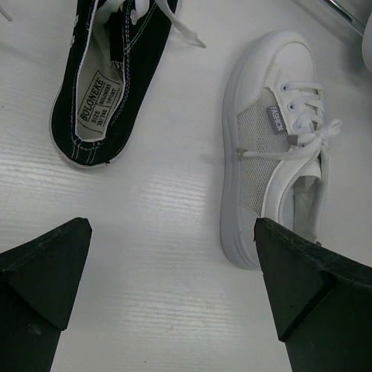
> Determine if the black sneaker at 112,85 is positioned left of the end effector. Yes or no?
yes
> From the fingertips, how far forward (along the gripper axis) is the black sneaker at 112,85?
About 0.150 m along the axis.
